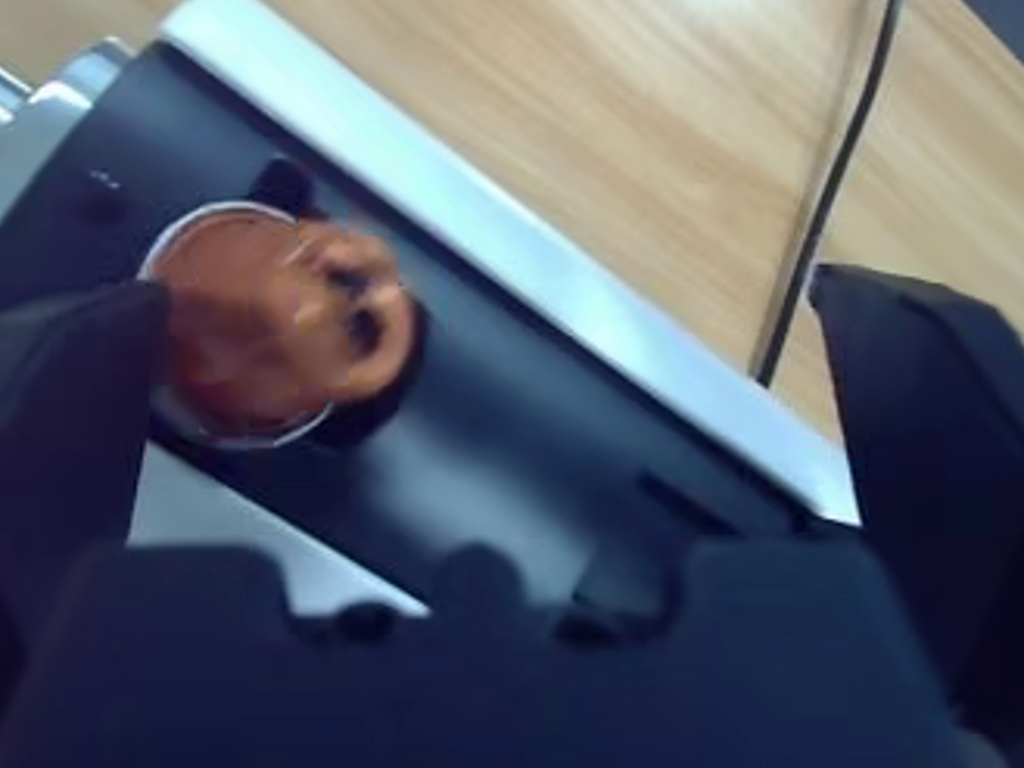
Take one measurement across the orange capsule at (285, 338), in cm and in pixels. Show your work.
Physical size ≈ 3.4 cm
Edges: (265, 206), (300, 437)
Apparent size = √((300 - 265)² + (437 - 206)²) = 234 px
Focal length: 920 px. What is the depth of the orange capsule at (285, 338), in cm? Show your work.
Distance = focal length · physical size / apparent size = 920 · 3.4 / 234 = 13.4 cm
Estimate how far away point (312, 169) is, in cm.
14.2
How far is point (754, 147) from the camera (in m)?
0.43
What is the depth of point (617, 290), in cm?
17.1
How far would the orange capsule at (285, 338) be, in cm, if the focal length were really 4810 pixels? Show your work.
Distance = focal length · physical size / apparent size = 4810 · 3.4 / 234 = 69.9 cm
